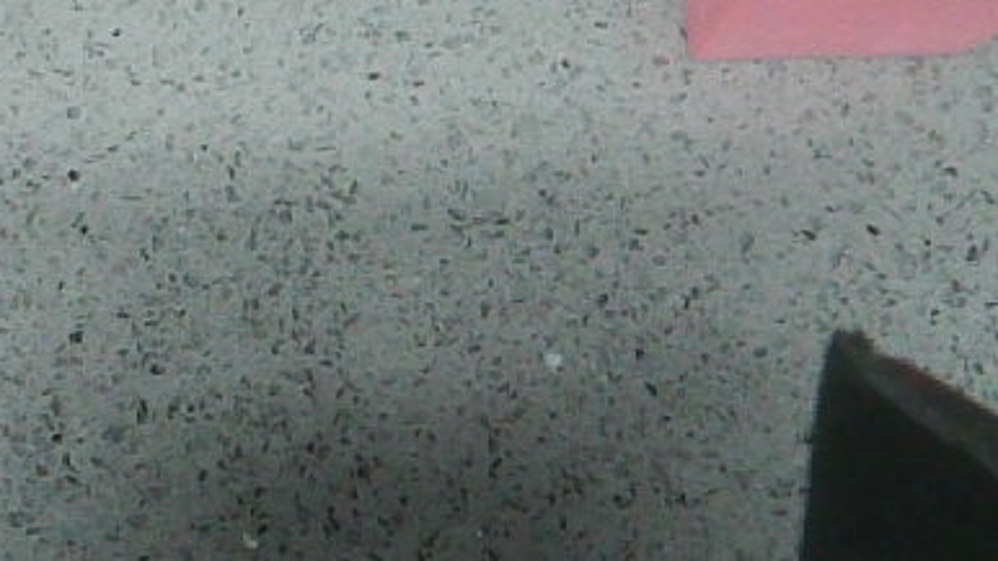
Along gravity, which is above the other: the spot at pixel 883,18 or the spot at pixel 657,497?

The spot at pixel 883,18

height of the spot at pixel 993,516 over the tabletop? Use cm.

17.0 centimetres

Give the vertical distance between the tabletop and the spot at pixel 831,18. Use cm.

2.3 centimetres

